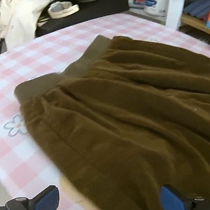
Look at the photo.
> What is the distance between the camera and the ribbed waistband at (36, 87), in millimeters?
276 millimeters.
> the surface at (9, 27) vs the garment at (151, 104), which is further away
The surface at (9, 27).
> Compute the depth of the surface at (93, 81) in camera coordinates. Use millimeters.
277 millimeters.
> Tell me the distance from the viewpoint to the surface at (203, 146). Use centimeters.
22.3 centimeters.
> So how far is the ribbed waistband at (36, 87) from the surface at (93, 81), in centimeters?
8.1 centimeters.
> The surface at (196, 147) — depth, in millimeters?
224 millimeters.
